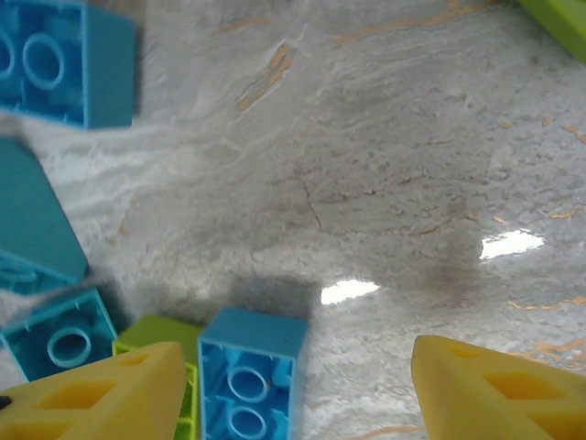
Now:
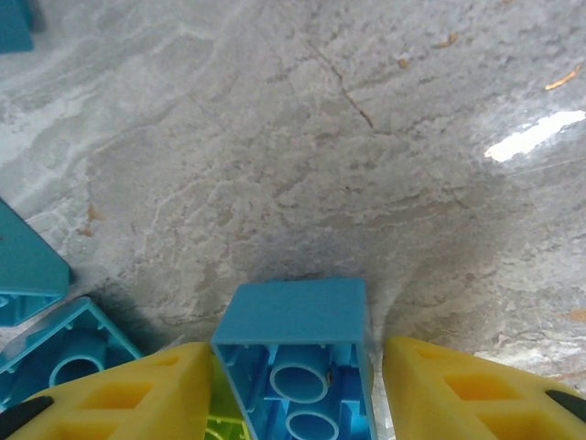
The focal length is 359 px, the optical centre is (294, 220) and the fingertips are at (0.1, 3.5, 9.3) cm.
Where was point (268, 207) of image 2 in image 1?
[245, 258]
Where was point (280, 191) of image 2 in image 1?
[255, 249]
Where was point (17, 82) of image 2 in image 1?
[107, 136]
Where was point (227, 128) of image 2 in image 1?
[233, 203]
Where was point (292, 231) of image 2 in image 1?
[256, 278]
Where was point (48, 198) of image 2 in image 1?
[94, 211]
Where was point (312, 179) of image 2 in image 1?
[277, 248]
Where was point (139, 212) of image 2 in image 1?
[156, 238]
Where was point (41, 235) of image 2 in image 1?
[76, 234]
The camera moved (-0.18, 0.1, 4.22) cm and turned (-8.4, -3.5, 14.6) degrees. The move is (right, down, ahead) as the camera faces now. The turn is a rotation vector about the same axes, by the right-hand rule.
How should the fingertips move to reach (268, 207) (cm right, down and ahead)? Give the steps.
In image 1: (245, 258)
Lens distortion: small
Without the rotation = (245, 258) rotated by (8.4, 3.5, -14.6) degrees = (272, 214)
Disparity in y = 214 − 207 = 7 px, too small to triangulate
Depth ≈ 8.4 cm
Right of the camera = (x − centre x) × depth ÷ focal length = (268 − 294) × 8.4 ÷ 359 = -0.6 cm
Down from the camera = (y − centre y) × depth ÷ focal length = (207 − 220) × 8.4 ÷ 359 = -0.3 cm
From the fingertips = (right, down, depth) − fingertips = (-0.6, -0.3, 8.4) − (0.1, 3.5, 9.3) = (-0.7, -3.8, -0.9) cm
If I closed now, would that point be between the fingertips? no
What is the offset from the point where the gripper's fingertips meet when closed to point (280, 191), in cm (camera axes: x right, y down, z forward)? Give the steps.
In image 1: (255, 249)
Lens distortion: small
Without the rotation = (255, 249) rotated by (8.4, 3.5, -14.6) degrees = (279, 203)
Disparity in y = 203 − 191 = 12 px
Pixels from centre = 203 − 220 = -17 px
Depth = (focal length × move down − pixels from centre × move ahead) ÷ disparity = (359 × 0.1 − (-17) × 4.22) ÷ 12 = (35.9 − (-71.74)) ÷ 12 = 107.64 ÷ 12 = 9.0 cm
Right of the camera = (x − centre x) × depth ÷ focal length = (280 − 294) × 9.0 ÷ 359 = -0.4 cm
Down from the camera = (y − centre y) × depth ÷ focal length = (191 − 220) × 9.0 ÷ 359 = -0.7 cm
From the fingertips = (right, down, depth) − fingertips = (-0.4, -0.7, 9.0) − (0.1, 3.5, 9.3) = (-0.5, -4.2, -0.3) cm
If I closed now, would that point be between the fingertips? no
